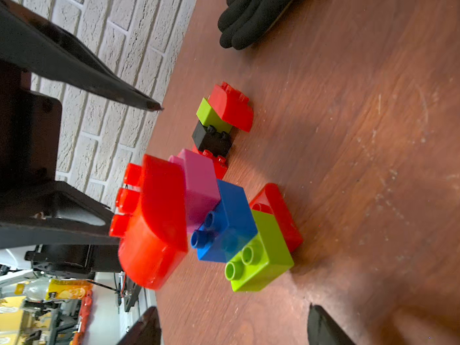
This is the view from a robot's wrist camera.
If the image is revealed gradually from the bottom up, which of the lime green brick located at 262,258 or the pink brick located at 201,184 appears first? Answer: the lime green brick
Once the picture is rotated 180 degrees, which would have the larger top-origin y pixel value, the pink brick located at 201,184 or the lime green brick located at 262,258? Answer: the pink brick
